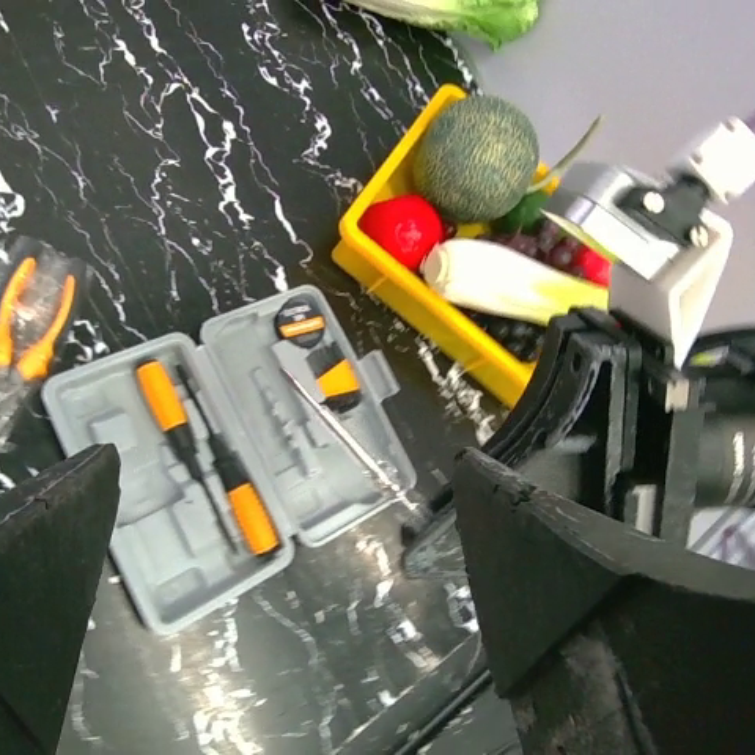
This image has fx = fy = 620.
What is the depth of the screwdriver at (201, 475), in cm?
47.3
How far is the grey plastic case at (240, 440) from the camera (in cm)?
48.3
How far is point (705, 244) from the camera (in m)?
0.200
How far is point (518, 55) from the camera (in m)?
0.776
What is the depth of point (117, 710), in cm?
41.7
